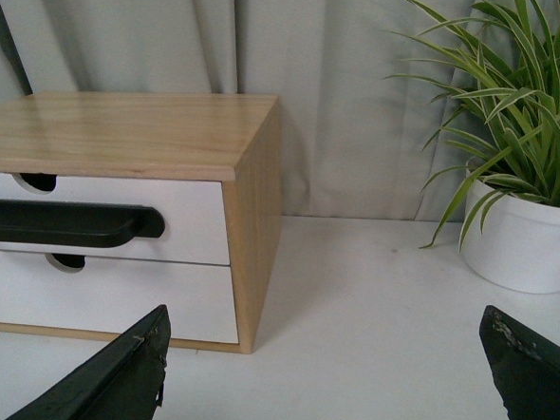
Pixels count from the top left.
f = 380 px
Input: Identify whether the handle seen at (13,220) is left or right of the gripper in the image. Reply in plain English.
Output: The handle seen at (13,220) is positioned to the gripper's left.
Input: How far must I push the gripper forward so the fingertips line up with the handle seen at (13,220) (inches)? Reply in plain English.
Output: Depth-wise, along the approach, the handle seen at (13,220) lies in front of the fingers by 7.5 inches.
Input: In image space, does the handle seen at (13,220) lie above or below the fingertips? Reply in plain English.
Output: In the image, the handle seen at (13,220) is above the fingertips.
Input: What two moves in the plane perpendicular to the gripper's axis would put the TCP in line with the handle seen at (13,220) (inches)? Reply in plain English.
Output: Aligning the claw with the handle seen at (13,220) in the gripper's own frame takes 9.1 inches left and 3.0 inches down.
